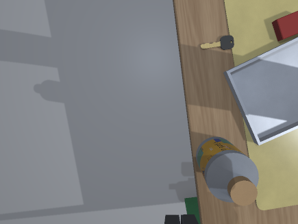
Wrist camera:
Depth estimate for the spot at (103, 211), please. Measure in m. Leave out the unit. 1.091
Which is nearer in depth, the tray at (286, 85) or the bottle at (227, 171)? bottle
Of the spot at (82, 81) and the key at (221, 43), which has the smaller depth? key at (221, 43)
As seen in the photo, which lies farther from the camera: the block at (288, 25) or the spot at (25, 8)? spot at (25, 8)
